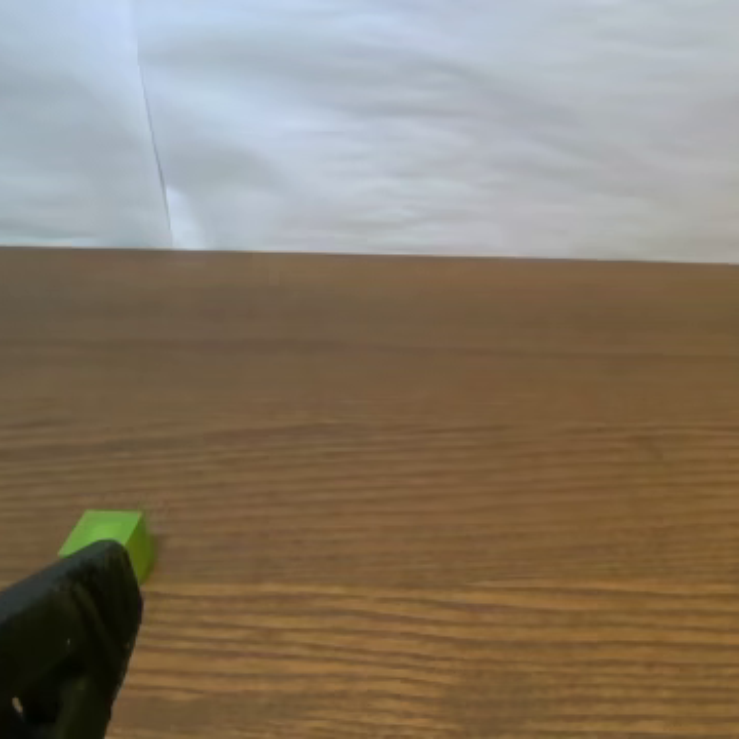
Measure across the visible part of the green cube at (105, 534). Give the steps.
Real span ~ 3.4 cm
Endpoints: (77, 525), (152, 551)
Apparent span = sqrt((152 - 77)**2 + (551 - 525)**2) = 79 px
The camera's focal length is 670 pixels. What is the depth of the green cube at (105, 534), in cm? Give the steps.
Depth = focal length * real span / apparent span = 670 * 3.4 / 79 = 28.8 cm
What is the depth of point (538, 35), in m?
0.541
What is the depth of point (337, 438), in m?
0.405
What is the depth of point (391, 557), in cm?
32.7
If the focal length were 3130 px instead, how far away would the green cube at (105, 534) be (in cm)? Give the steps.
Depth = focal length * real span / apparent span = 3130 * 3.4 / 79 = 134.7 cm
